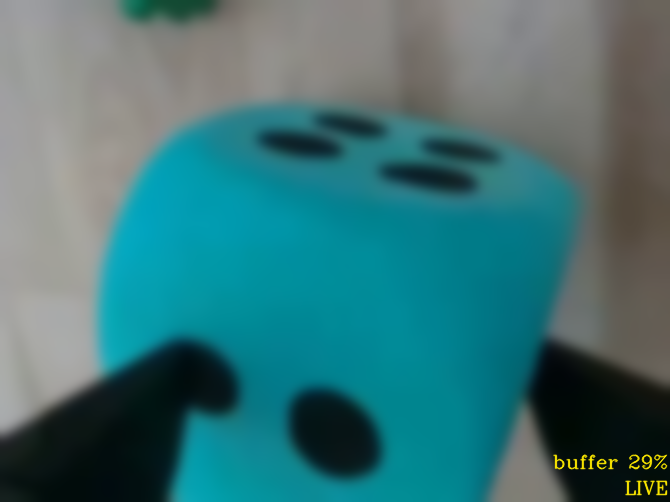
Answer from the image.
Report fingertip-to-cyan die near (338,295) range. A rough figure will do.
about 3 centimeters
